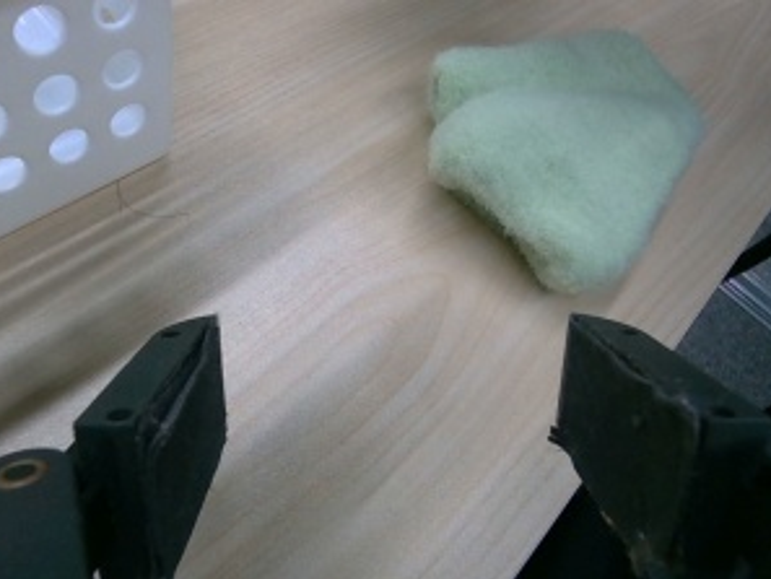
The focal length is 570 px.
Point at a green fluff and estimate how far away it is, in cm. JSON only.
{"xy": [567, 136], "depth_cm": 16.3}
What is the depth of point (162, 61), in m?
0.127
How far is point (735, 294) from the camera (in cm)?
121.5
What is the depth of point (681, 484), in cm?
6.7
